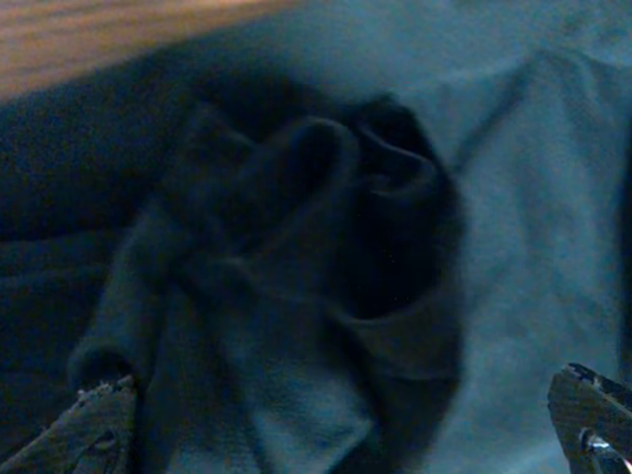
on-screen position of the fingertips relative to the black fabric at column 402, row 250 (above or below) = below
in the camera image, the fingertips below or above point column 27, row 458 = above
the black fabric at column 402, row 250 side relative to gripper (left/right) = right
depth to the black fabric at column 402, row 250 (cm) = 15
